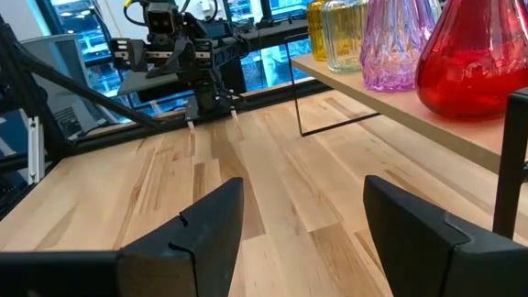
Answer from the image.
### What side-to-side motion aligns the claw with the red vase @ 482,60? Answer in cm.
Right by 10.6 centimeters

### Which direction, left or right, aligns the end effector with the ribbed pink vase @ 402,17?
Right

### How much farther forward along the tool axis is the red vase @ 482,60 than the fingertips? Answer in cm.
7.6 centimeters

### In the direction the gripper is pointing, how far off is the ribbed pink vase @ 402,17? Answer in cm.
16.0 centimeters

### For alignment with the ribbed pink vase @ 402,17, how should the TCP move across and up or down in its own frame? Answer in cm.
Right by 9.0 centimeters; up by 6.3 centimeters

